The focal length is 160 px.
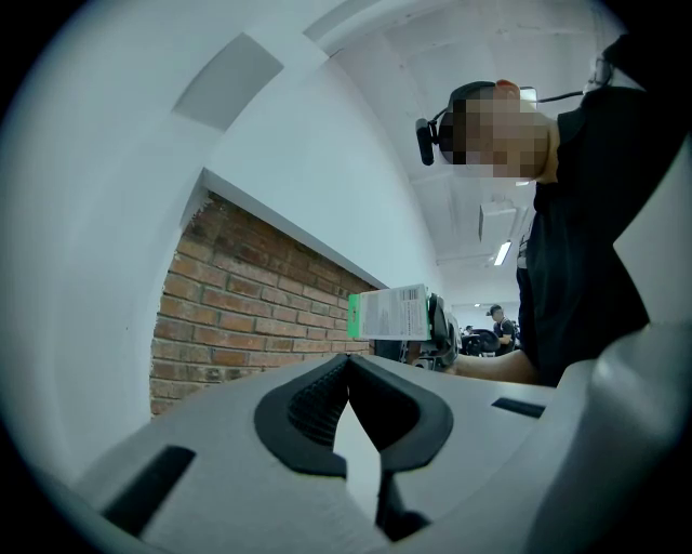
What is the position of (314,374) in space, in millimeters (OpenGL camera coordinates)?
(-17, -54, -78)

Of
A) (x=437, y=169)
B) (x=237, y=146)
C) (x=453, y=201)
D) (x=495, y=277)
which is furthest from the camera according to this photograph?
(x=495, y=277)

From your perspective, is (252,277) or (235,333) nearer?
(235,333)

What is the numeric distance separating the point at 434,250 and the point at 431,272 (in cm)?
88.4

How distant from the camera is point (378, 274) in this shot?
96.2 centimetres

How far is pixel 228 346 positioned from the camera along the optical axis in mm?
424

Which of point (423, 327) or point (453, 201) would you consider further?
point (453, 201)

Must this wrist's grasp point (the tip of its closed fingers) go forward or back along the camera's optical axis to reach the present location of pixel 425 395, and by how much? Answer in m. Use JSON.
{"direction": "back", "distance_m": 0.053}

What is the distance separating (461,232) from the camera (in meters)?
2.81

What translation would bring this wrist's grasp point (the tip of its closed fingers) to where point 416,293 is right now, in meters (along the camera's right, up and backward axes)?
(0.082, 0.029, -0.086)

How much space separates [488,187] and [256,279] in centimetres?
307.6

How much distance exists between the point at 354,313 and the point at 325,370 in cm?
15.6

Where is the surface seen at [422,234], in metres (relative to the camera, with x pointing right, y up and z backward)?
(1.175, 0.615, -2.337)

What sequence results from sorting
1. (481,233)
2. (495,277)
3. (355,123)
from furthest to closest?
(495,277), (481,233), (355,123)

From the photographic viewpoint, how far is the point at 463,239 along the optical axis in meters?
2.98

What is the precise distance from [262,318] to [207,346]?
0.20m

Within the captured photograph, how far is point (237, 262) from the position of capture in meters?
0.48

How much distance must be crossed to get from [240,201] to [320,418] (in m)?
0.55

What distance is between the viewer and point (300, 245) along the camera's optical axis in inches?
27.45

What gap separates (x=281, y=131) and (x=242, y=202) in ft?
1.02

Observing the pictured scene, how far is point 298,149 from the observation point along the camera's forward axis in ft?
1.71

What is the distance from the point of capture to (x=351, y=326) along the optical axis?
232 millimetres

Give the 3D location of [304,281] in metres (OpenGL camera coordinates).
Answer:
(-0.181, -0.034, -0.703)

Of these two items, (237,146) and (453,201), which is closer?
(237,146)

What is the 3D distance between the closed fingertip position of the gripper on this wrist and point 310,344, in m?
0.66

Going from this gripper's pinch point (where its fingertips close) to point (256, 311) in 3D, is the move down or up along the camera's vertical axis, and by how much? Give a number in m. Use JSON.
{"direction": "down", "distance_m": 0.075}

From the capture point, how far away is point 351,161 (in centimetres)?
83.3
